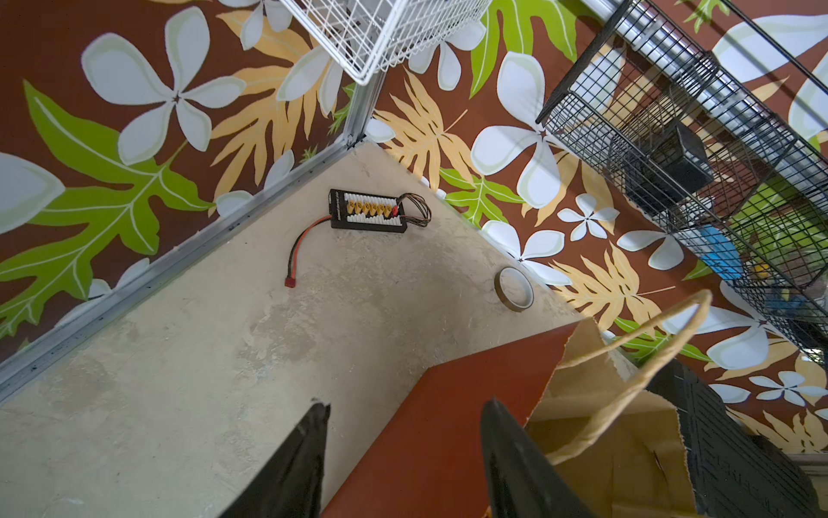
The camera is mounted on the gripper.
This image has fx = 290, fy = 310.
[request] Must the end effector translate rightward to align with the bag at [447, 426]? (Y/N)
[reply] Y
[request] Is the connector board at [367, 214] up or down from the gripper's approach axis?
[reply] The gripper should go down.
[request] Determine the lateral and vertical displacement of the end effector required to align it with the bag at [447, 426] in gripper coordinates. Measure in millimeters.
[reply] Move the gripper 29 millimeters to the right and 128 millimeters down.
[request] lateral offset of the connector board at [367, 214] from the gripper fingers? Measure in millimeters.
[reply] About 78 millimeters to the left.
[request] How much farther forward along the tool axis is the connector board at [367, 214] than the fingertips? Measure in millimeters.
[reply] Estimated 428 millimeters.
